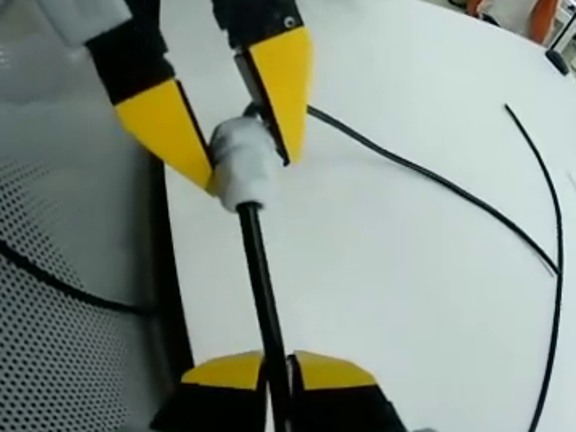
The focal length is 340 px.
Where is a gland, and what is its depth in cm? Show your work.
Location: (239, 163)
Edges: (214, 174), (276, 147)
Span in pixels = √((276 − 214)² + (174 − 147)²) = 68 px
Physical span ≈ 2.3 cm
Distance = focal length × physical span ÷ span in pixels = 340 × 2.3 ÷ 68 = 11.5 cm
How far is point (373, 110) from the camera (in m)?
0.340
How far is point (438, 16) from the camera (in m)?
0.565
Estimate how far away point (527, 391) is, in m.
0.213
